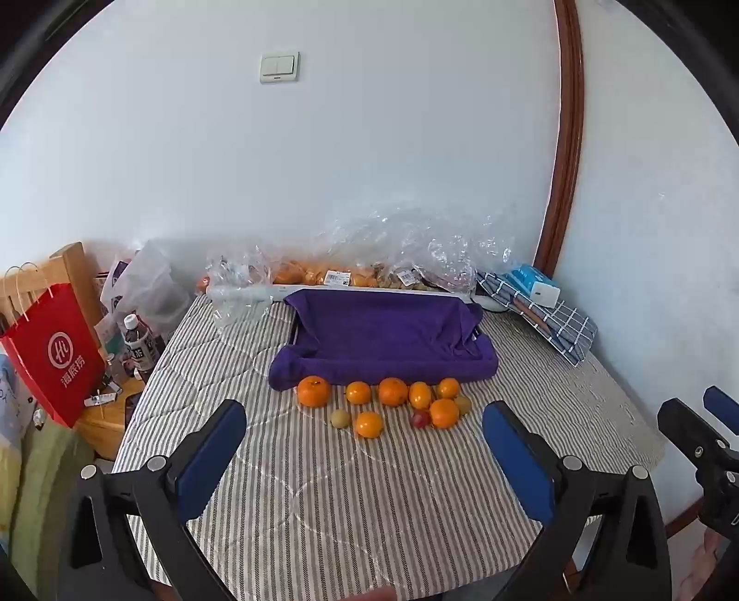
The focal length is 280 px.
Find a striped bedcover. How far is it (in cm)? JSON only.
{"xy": [314, 512], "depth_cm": 24.0}
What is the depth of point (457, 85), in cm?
48.8
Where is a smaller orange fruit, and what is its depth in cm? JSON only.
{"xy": [368, 424], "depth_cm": 32.0}
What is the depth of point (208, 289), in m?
0.467
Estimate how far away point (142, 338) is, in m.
0.429
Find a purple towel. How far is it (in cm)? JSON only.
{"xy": [352, 334], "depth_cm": 49.4}
